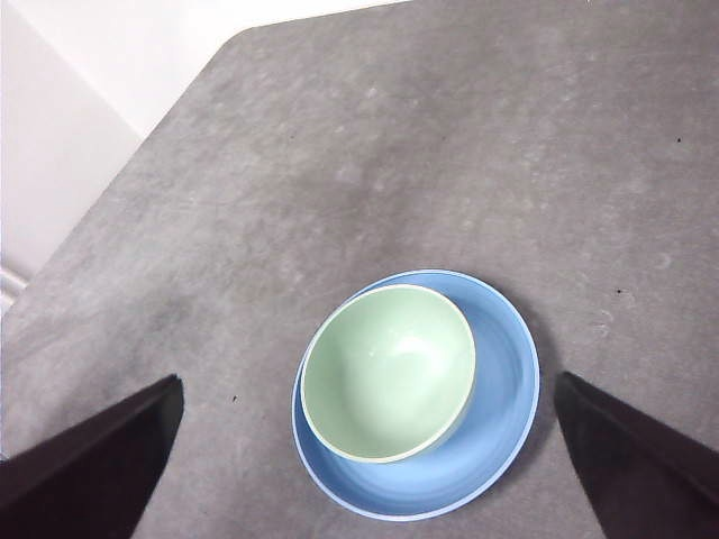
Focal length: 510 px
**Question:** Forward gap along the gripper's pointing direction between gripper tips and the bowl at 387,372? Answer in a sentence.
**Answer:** Along the tool axis, the bowl at 387,372 sits beyond the tool tip by 261 millimetres.

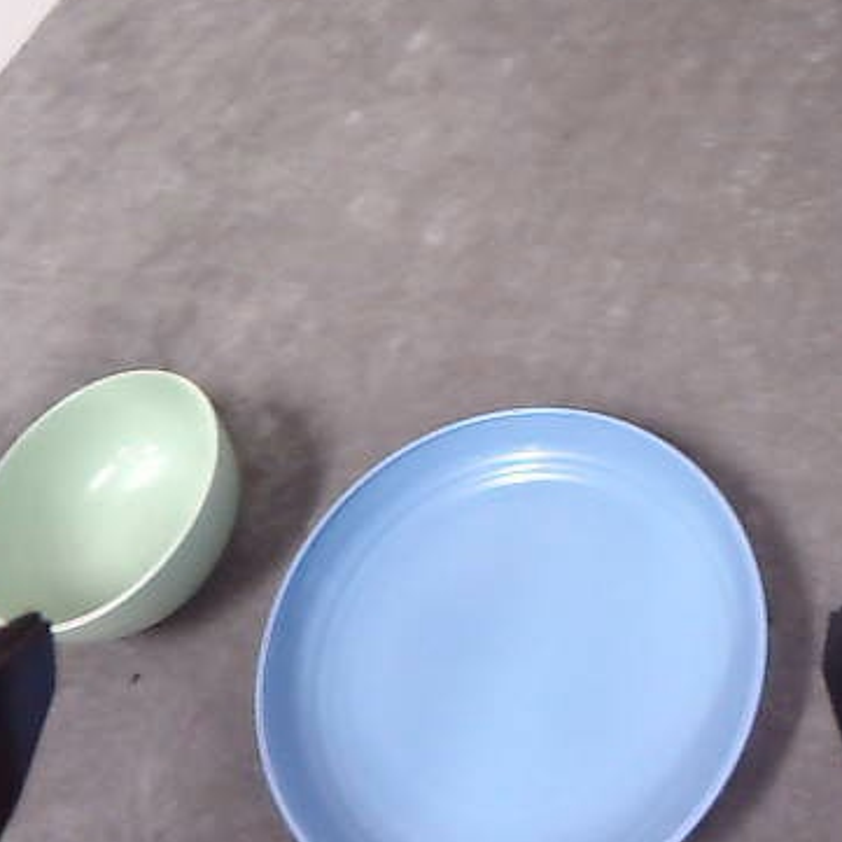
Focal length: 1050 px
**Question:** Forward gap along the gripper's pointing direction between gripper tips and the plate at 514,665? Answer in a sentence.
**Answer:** Along the tool axis, the plate at 514,665 sits beyond the tool tip by 235 millimetres.

